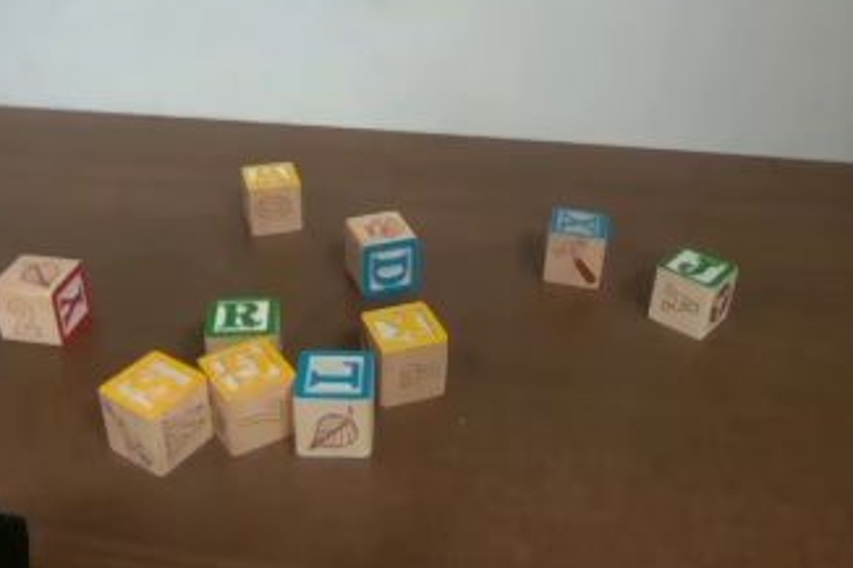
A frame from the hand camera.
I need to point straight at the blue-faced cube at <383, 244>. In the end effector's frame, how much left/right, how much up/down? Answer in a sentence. Move 2.1 centimetres left and 11.9 centimetres down.
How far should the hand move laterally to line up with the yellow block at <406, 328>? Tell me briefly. Looks like 0.7 centimetres left.
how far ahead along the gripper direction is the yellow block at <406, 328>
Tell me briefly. Roughly 24.6 centimetres ahead of the tips.
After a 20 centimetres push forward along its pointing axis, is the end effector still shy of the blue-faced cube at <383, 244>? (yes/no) yes
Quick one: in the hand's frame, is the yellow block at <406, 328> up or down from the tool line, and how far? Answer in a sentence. It's 12.3 centimetres down.
